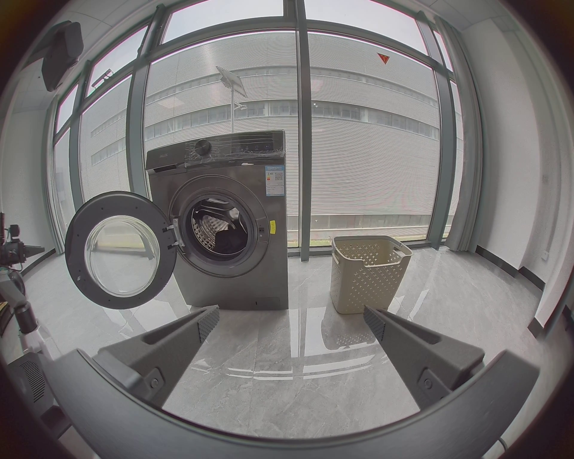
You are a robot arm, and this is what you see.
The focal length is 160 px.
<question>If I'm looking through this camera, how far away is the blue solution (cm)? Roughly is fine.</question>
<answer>blue solution not visible</answer>
<question>how far the spot at (263, 223) from the drum located at (207, 226)
Answer in cm. Roughly is fine.</question>
<answer>roughly 26 centimeters</answer>
